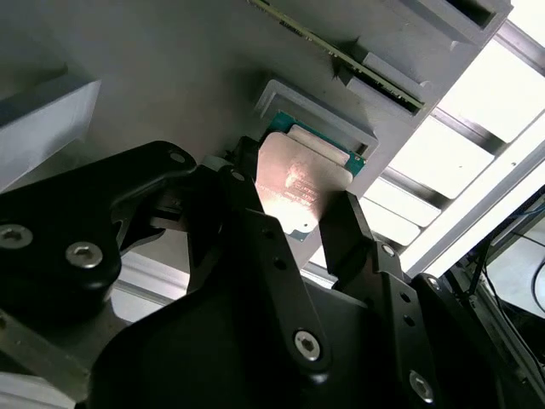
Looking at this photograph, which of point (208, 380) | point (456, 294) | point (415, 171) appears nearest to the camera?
point (208, 380)

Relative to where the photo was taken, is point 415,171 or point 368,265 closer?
point 368,265

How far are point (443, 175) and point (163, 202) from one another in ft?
0.49

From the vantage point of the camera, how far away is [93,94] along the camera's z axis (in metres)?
0.15

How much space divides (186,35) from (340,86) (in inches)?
2.77

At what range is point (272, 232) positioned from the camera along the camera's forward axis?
3.48 inches

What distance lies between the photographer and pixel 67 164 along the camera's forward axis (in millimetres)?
177

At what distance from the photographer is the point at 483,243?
3.283 feet

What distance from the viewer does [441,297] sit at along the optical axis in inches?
4.05

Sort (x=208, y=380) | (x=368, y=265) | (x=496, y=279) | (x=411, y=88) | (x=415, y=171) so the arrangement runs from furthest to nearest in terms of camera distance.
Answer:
(x=496, y=279)
(x=415, y=171)
(x=411, y=88)
(x=368, y=265)
(x=208, y=380)

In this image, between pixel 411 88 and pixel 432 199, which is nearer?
pixel 411 88

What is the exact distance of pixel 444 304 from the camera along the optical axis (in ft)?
0.33

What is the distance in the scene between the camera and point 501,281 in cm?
119.1

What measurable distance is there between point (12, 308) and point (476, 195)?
21.1 cm

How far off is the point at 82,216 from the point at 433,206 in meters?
0.18

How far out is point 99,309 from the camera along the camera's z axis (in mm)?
65

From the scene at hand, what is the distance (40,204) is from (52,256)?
0.01 m

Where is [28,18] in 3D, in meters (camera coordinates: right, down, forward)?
(-0.102, -0.078, 0.141)

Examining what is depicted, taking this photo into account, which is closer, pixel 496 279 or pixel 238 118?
pixel 238 118

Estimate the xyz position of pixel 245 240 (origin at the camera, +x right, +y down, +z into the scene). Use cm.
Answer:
(-0.6, 0.9, 8.2)

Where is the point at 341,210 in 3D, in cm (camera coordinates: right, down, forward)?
(3.0, 0.3, 14.5)

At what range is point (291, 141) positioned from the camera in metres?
0.14

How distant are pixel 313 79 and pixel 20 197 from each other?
121 mm
